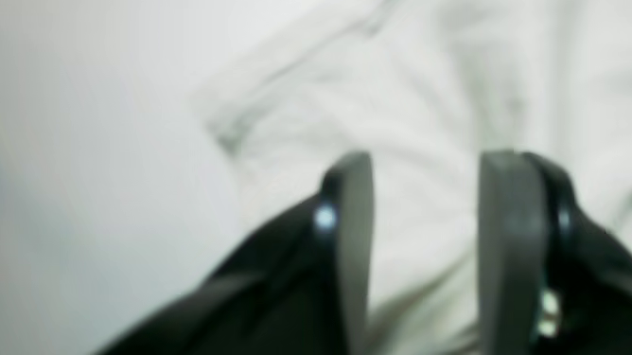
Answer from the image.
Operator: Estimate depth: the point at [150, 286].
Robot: 239 mm
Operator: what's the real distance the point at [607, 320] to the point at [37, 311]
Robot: 267 mm
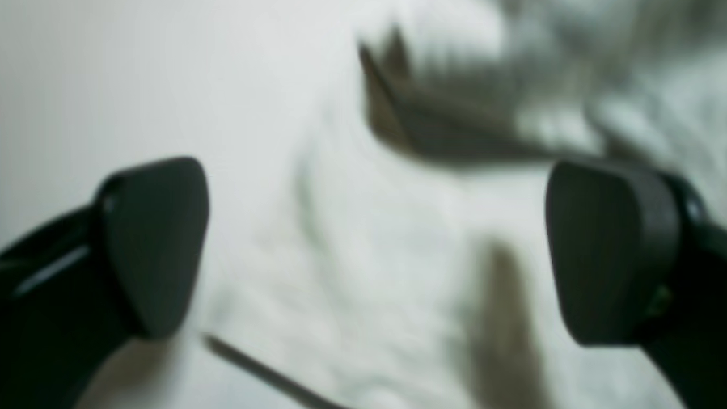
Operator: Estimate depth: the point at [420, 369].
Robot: 140 mm
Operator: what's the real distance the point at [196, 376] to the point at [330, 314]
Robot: 47 mm
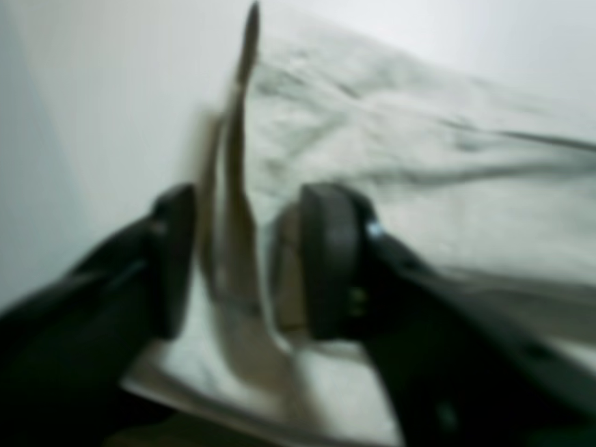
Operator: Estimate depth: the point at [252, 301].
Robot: 128 mm
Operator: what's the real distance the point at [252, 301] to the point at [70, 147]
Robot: 91 mm
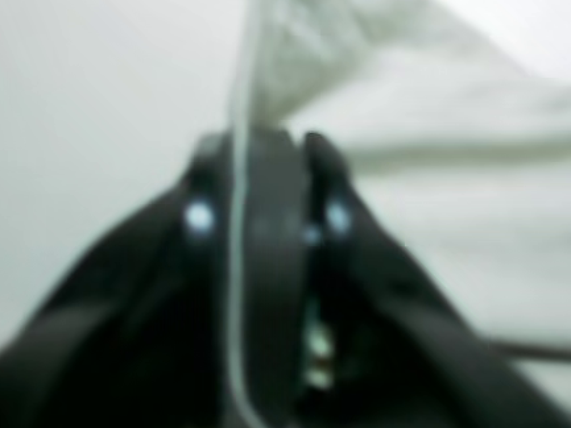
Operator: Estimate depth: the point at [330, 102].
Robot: 185 mm
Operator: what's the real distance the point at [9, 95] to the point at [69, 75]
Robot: 22 mm
